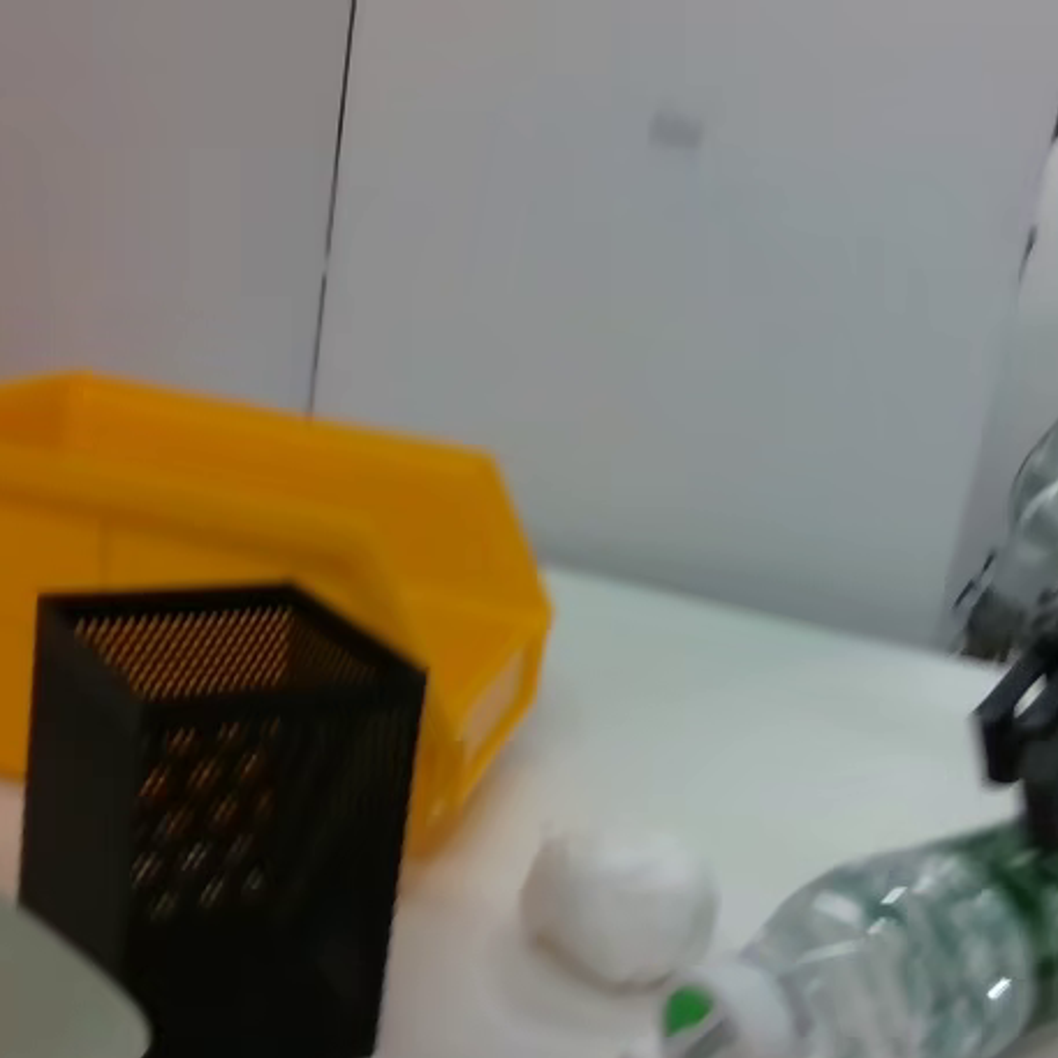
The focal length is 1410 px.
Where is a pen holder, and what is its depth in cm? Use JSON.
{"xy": [228, 813], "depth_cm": 31.7}
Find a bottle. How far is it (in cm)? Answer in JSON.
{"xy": [908, 975], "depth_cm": 36.2}
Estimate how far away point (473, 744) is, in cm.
47.8
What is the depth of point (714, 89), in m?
0.804
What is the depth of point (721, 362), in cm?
83.7
